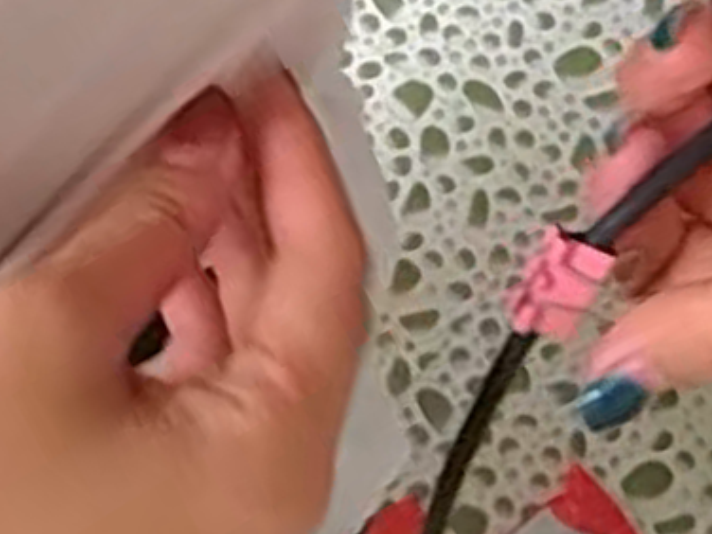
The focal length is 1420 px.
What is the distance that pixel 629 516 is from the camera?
130.1cm

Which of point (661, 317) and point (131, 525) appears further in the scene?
point (661, 317)

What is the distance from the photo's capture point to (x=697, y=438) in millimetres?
1333

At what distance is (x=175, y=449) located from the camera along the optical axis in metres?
0.211

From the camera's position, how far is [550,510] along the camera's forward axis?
50.34 inches

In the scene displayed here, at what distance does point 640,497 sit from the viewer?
130.9 centimetres

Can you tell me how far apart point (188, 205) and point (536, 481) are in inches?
42.79

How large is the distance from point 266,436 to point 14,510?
0.039 m

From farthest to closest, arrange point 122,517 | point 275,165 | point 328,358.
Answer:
point 275,165 > point 328,358 > point 122,517

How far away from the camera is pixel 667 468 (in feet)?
4.335

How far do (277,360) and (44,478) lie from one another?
41 mm

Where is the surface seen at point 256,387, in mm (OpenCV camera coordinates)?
(-15, 18, 220)

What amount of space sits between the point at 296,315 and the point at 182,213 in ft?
0.093

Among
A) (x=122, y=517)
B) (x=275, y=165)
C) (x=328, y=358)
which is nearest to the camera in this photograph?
(x=122, y=517)

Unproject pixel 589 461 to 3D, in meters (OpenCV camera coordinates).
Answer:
(0.210, 0.174, 1.306)

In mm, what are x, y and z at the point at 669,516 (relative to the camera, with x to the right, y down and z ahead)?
(280, 222, 1304)

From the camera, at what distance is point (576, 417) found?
131.5 centimetres

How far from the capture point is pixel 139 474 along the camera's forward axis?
0.680 feet

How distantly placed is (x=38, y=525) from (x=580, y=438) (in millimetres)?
1141

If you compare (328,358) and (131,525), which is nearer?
(131,525)

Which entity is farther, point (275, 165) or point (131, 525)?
point (275, 165)

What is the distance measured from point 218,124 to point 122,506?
76 mm

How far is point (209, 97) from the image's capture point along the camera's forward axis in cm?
25.1
